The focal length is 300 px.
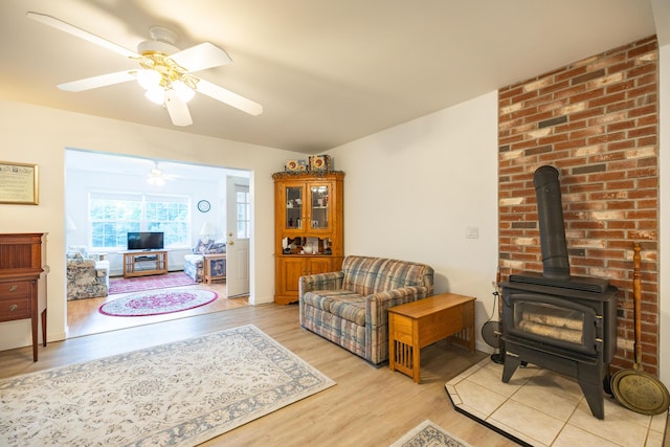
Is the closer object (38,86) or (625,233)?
(625,233)

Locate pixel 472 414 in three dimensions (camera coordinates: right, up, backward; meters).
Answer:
(0.87, -1.20, -1.86)

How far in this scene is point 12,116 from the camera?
2918 mm

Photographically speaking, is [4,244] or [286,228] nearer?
[4,244]

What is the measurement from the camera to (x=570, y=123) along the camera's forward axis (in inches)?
91.0

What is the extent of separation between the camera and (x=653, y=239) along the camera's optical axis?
1.96 m

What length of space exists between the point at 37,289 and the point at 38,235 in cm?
51

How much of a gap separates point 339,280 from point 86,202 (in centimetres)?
676

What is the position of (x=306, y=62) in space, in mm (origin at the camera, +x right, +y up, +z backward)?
(-216, 1212, -2221)

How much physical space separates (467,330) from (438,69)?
7.84 ft

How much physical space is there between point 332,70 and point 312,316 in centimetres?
247

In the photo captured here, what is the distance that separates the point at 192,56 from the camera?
1.63m

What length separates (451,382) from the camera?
2.23 m

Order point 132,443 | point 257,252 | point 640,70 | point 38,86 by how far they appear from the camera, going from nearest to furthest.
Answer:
point 132,443, point 640,70, point 38,86, point 257,252

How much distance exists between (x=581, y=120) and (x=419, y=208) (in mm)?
1584

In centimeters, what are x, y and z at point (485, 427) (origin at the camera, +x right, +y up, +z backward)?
(91, -123, -178)

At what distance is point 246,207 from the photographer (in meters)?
5.30

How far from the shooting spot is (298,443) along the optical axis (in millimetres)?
1681

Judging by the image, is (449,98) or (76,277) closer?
(449,98)

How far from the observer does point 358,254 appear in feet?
14.0

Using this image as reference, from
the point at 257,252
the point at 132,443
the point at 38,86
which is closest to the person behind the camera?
the point at 132,443

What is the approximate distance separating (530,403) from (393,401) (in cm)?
89

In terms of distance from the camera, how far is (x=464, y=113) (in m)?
2.96
